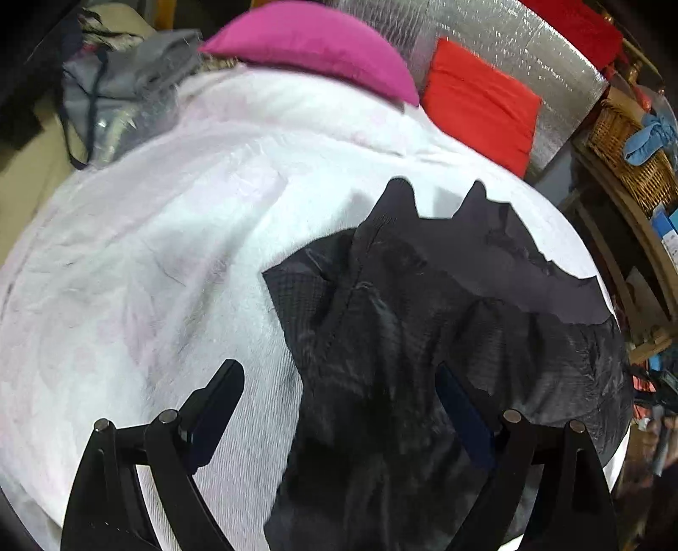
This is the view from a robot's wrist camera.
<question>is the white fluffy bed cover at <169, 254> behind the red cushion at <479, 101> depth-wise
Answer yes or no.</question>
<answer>No.</answer>
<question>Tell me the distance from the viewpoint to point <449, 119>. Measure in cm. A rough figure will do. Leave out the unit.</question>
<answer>52</answer>
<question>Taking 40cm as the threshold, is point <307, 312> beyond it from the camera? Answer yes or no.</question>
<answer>No.</answer>
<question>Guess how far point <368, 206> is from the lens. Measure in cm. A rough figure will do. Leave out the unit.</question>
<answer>28</answer>
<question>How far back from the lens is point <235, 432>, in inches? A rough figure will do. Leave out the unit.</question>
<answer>5</answer>
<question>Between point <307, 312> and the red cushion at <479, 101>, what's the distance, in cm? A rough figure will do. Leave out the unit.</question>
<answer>77</answer>
